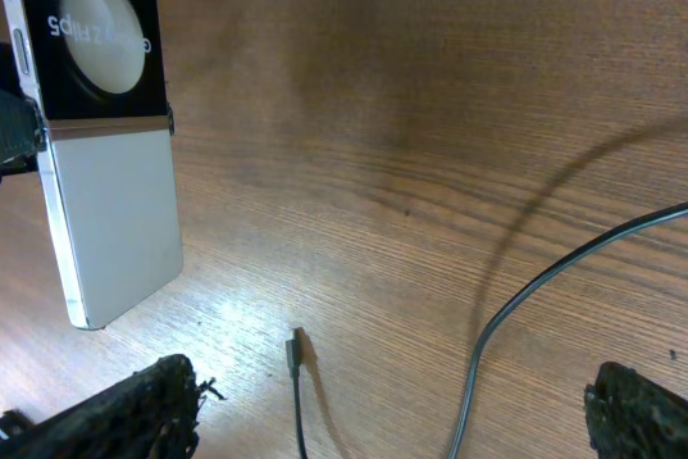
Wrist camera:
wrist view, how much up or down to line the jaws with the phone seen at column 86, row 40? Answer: Up: 7.1 cm.
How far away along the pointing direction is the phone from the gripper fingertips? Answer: Approx. 9.6 cm.
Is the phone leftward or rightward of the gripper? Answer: Left.
